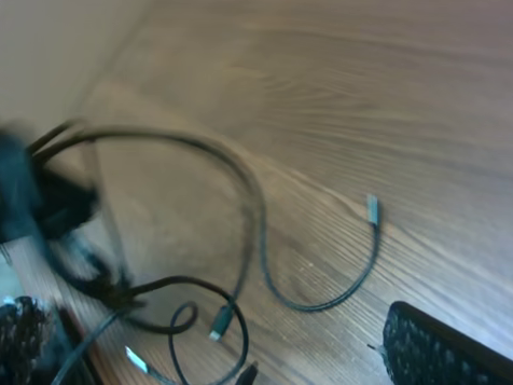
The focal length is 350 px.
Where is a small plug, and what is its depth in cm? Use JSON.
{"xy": [223, 318], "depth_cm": 40.4}
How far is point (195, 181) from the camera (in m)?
0.53
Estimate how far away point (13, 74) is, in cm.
76.2
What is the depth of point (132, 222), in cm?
56.1
